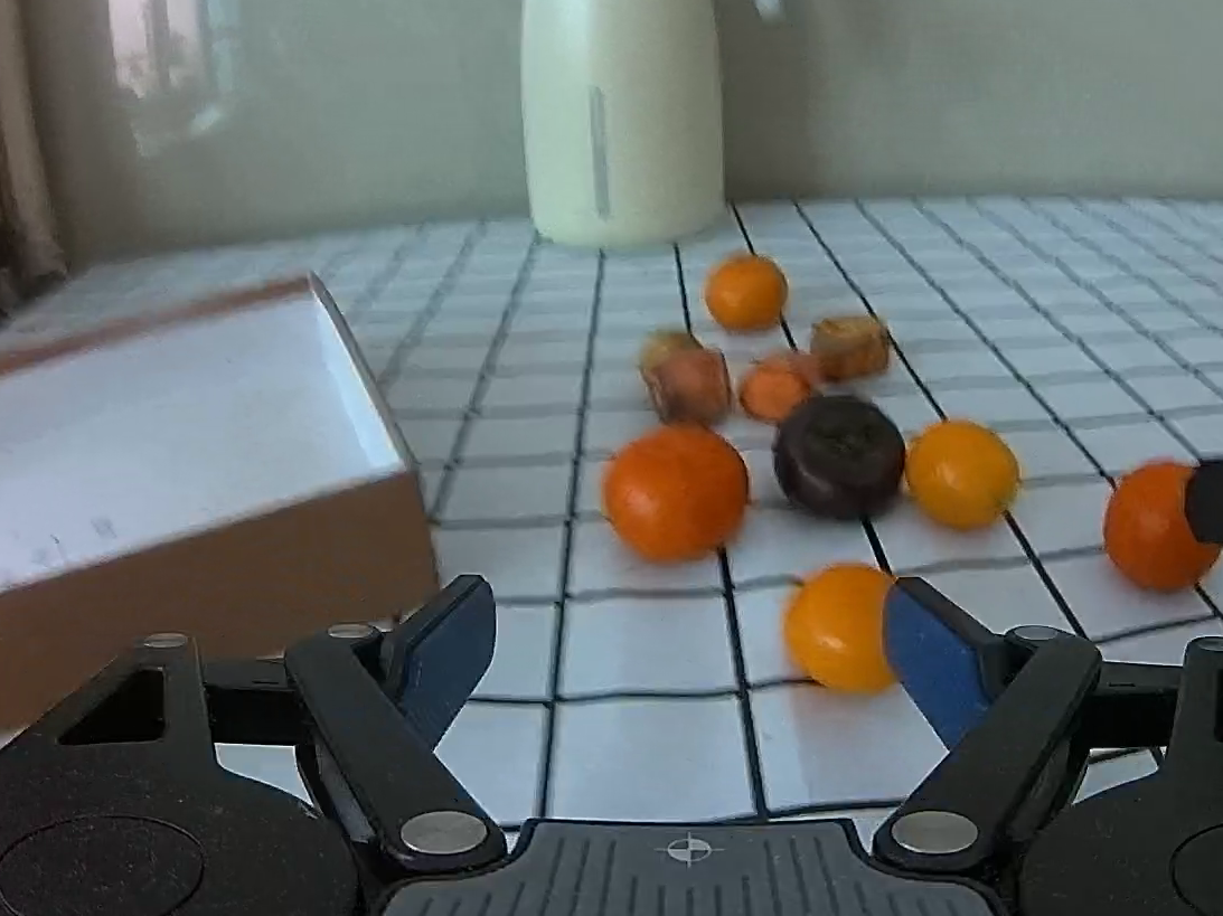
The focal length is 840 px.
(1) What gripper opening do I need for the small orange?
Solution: 0.041m
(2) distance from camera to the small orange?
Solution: 0.388m
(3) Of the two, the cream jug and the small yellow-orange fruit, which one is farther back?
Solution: The cream jug
